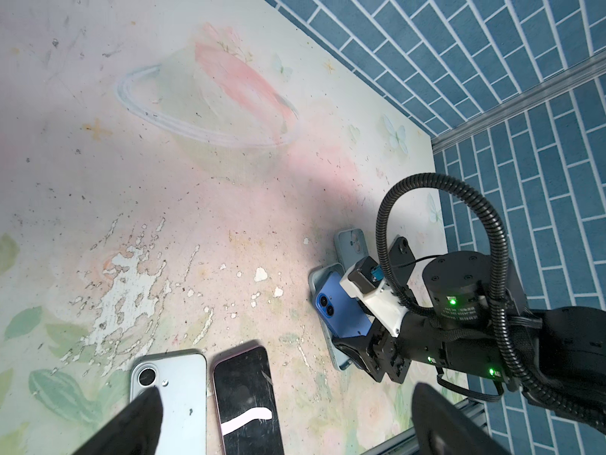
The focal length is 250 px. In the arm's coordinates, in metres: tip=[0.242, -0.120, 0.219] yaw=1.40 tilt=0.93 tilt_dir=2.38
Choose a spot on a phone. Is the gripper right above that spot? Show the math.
Phone: at (241, 373)
Where the gripper would land: (154, 350)
Error right in the picture ≈ 0.092 m
Error up in the picture ≈ -0.028 m
Picture right, in the arm's axes = (cos(yaw), sin(yaw)) = (cos(1.40), sin(1.40)) = (0.170, 0.985)
Picture up, in the arm's axes = (-sin(yaw), cos(yaw)) = (-0.985, 0.170)
Move = error right * picture right + error up * picture up = 0.092 * (0.170, 0.985) + (-0.028) * (-0.985, 0.170) = (0.043, 0.086) m
Target = tip + move = (0.242, -0.120) + (0.043, 0.086) = (0.285, -0.034) m
Length of the move = sqrt(0.043^2 + 0.086^2) = 0.096 m
Lined up (within 0.02 m)? 0.096 >= 0.02, so no
